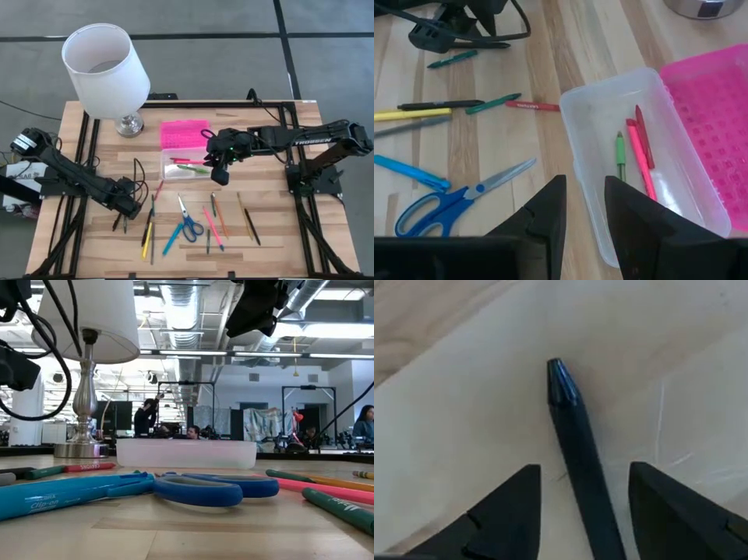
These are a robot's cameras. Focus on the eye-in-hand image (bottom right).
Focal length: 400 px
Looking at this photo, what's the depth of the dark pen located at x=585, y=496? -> 11.9 cm
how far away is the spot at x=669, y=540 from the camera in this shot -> 7.8 cm
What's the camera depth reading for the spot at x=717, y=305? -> 10.9 cm
